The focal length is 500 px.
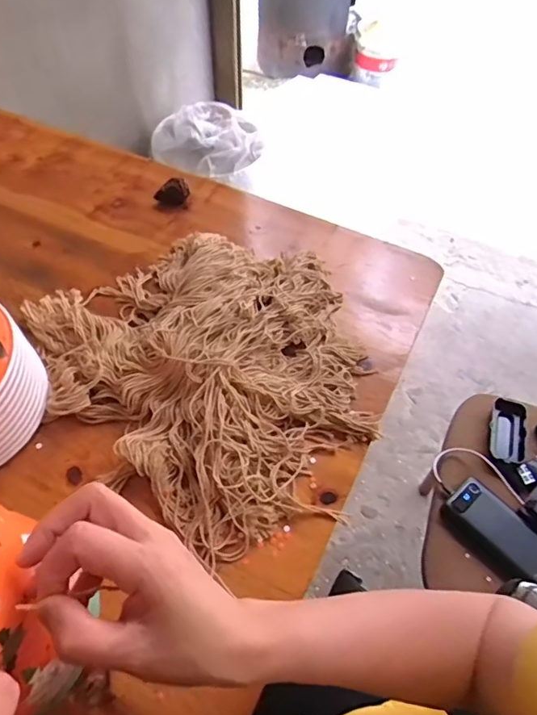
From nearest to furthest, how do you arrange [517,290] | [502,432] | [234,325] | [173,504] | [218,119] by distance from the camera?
[173,504] < [234,325] < [502,432] < [218,119] < [517,290]

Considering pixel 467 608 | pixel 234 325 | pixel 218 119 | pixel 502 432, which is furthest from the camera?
pixel 218 119

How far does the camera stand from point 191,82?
141.7 cm

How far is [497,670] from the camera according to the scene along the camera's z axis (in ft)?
1.133

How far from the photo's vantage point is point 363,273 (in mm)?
583

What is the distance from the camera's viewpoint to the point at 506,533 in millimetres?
693

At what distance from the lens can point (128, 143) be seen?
1.281m

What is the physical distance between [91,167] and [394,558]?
951 mm

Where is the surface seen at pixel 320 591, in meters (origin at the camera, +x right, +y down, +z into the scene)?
(0.106, 0.481, 1.035)

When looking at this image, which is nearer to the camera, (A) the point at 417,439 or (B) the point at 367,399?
(B) the point at 367,399

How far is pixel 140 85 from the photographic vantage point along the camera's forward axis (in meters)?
1.274

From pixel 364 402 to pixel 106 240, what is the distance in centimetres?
37.0

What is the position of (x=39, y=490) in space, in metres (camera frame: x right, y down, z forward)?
(-0.200, 0.116, 0.437)

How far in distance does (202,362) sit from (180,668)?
0.843ft

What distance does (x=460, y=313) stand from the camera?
1.442 meters

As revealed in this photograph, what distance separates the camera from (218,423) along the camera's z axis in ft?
1.433

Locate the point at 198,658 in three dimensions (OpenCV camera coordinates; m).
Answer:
(-0.036, 0.156, 0.260)

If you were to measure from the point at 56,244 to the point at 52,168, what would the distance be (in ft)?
0.512

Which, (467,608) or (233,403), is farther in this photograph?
(233,403)

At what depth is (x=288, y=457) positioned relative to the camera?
44.9 centimetres

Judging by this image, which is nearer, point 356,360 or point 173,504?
point 173,504

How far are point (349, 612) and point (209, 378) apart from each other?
0.220 m

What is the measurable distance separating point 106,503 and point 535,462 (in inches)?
27.45
